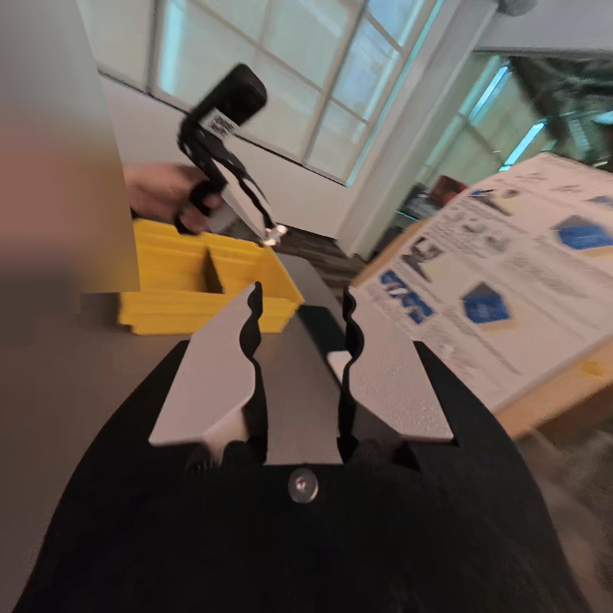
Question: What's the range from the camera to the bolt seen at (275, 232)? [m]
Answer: 0.273 m, roughly.

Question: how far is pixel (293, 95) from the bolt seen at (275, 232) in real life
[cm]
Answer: Roughly 301.4 cm.

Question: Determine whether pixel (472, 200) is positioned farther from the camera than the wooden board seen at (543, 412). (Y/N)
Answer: Y

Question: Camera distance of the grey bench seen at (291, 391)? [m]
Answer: Roughly 0.458 m.

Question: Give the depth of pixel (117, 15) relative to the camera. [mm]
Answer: Roughly 1794 mm from the viewpoint.

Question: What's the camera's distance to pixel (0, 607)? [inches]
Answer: 7.5 in, roughly.

